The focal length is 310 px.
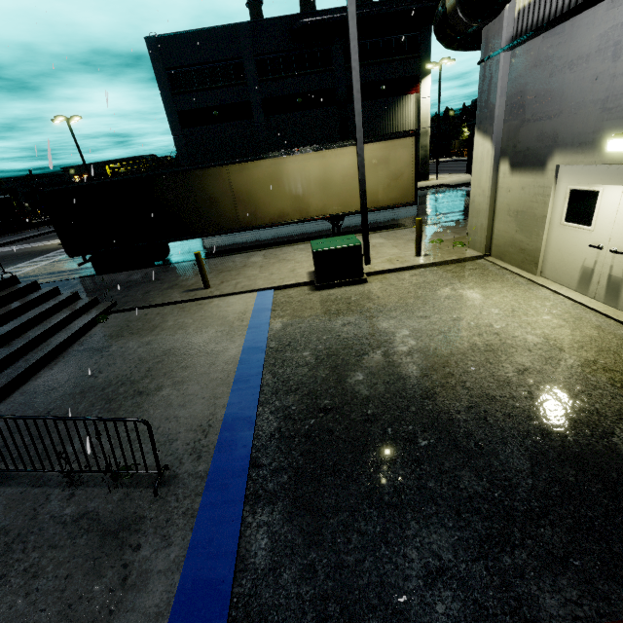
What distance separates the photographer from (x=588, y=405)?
13.1 ft

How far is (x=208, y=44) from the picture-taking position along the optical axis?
89.7ft

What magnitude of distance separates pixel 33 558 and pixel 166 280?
31.7 feet

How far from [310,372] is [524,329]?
4027 mm

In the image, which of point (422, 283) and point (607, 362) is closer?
point (607, 362)

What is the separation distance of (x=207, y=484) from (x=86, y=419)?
152 centimetres

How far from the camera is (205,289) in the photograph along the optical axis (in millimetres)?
9984

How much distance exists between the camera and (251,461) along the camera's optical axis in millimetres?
3930

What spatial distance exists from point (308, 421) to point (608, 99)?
7.35 meters

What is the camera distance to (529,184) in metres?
7.42

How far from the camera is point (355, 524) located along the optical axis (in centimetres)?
309

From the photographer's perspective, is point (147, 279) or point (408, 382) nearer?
point (408, 382)

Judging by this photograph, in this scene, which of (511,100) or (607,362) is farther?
(511,100)

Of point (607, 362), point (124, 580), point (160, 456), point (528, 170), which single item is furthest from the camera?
point (528, 170)

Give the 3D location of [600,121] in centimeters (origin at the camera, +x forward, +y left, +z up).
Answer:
(553, -512, 338)

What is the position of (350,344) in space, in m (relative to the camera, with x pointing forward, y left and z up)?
(6.11, -0.77, -0.64)

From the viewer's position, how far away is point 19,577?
2.83 m

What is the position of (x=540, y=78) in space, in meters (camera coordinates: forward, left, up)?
(6.64, -4.88, 4.97)

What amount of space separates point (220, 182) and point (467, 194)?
17972 mm

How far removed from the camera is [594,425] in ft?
12.2

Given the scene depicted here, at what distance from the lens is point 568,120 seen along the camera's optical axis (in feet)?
20.1

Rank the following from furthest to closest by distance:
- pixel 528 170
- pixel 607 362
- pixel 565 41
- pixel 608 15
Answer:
1. pixel 528 170
2. pixel 565 41
3. pixel 608 15
4. pixel 607 362

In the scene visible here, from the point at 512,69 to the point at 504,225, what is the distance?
3605 millimetres
